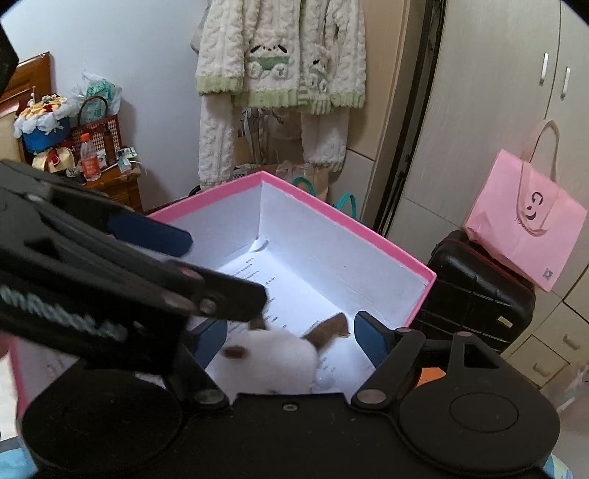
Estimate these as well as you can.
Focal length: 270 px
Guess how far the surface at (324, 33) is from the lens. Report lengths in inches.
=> 26.0
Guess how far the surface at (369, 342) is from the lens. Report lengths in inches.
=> 4.5
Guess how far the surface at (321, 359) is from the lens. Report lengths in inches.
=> 9.9
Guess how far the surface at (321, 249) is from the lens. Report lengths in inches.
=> 11.0
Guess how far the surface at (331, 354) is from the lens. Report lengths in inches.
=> 10.1
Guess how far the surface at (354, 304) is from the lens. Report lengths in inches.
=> 10.9
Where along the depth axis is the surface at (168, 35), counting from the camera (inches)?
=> 32.9
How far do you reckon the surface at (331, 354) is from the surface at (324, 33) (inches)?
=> 35.6
